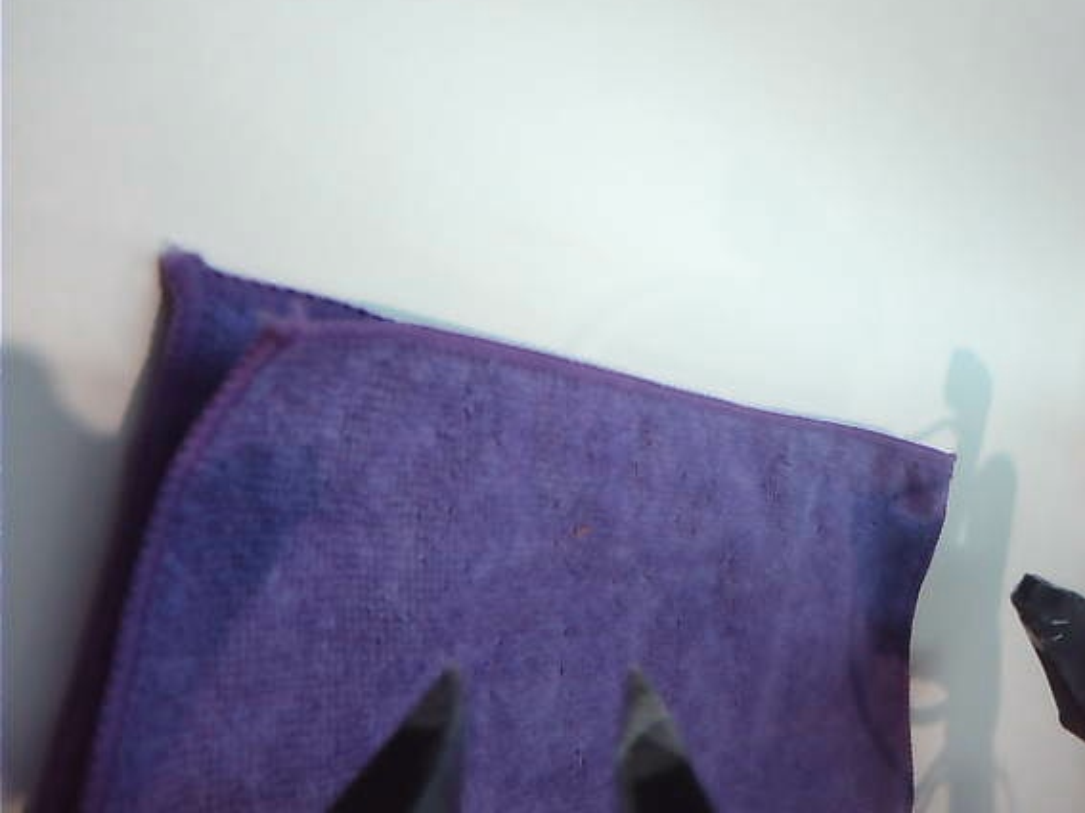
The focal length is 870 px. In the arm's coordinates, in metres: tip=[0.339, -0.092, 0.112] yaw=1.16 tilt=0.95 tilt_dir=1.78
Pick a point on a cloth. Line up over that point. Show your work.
Cloth: pixel (393, 502)
Going straight down, the gripper lands at: (244, 579)
Offset right in the picture: about 0.025 m
Offset up in the picture: about 0.010 m
Picture right, in the arm's axes = (cos(yaw), sin(yaw)) = (cos(1.16), sin(1.16)) = (0.399, 0.917)
Picture up, in the arm's axes = (-sin(yaw), cos(yaw)) = (-0.917, 0.399)
Move = offset right * picture right + offset up * picture up = 0.025 * (0.399, 0.917) + 0.010 * (-0.917, 0.399) = (0.001, 0.027) m
Goal = tip + move = (0.339, -0.092) + (0.001, 0.027) = (0.340, -0.065) m
Distance to move = sqrt(0.001^2 + 0.027^2) = 0.027 m
Already lined up (within 0.02 m)? 0.027 >= 0.02, so no
